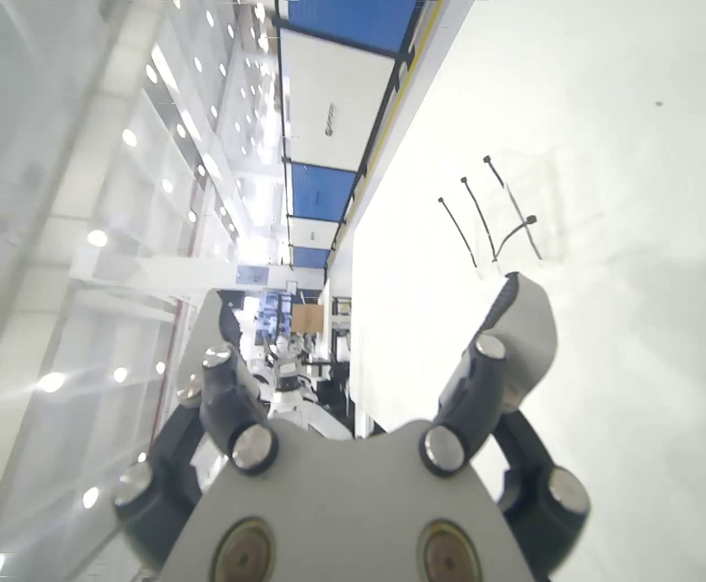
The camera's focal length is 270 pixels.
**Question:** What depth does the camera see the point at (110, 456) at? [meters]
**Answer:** 3.75 m

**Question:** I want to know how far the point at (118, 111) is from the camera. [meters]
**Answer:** 3.44 m

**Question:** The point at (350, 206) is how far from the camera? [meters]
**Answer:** 3.94 m

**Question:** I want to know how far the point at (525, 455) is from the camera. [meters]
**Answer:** 0.07 m

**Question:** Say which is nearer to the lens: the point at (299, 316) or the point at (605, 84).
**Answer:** The point at (605, 84)

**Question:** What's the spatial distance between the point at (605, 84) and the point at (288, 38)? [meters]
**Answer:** 2.56 m

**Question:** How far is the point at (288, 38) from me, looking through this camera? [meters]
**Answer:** 1.92 m

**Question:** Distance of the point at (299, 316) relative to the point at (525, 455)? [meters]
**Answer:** 2.07 m

